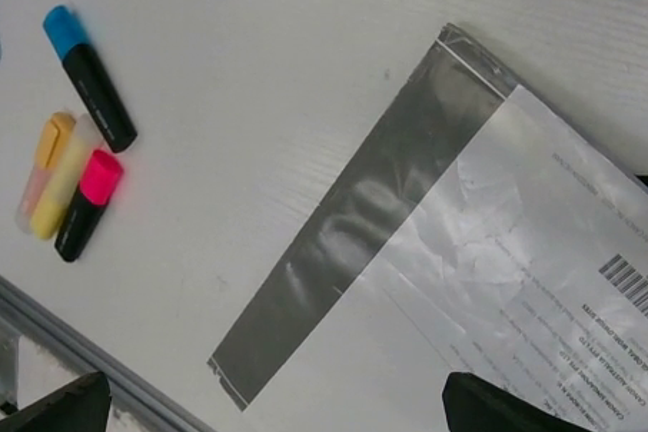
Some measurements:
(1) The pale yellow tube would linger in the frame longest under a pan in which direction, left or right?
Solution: Left.
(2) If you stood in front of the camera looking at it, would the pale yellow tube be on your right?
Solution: Yes.
